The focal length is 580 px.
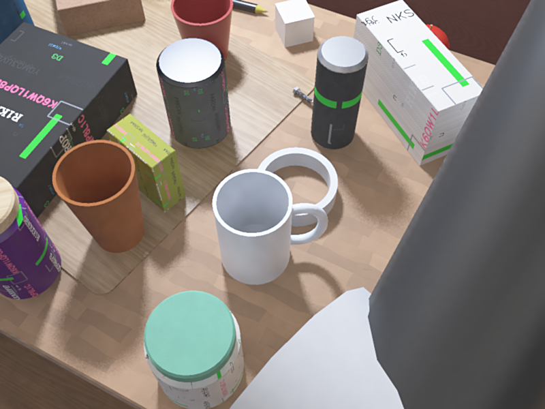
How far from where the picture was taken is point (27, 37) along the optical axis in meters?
0.71

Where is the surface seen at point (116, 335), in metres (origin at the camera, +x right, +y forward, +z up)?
(-0.154, 0.575, -0.129)

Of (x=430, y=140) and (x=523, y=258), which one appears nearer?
(x=523, y=258)

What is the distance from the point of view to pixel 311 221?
638 millimetres

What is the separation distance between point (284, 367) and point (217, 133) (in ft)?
1.62

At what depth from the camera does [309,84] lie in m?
0.75

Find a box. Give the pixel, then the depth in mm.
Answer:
[150,162], 581 mm

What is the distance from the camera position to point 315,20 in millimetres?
824

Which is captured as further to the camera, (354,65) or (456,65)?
(456,65)

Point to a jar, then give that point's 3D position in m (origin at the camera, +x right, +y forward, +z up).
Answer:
(194, 349), at (-0.063, 0.469, -0.117)

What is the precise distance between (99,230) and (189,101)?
0.17 m

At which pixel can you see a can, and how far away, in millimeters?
(195, 92), 613 millimeters

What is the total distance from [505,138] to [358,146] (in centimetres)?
49.1

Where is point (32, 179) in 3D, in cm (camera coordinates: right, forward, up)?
(-25.2, 61.1, 2.6)

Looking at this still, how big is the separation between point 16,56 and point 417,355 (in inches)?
25.40

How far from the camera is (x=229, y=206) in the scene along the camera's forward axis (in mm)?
589

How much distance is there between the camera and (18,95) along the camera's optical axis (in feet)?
2.17

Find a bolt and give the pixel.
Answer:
(302,95)

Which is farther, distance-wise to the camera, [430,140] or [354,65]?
[430,140]

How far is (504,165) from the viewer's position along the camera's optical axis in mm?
211

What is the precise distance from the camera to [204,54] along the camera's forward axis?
627mm
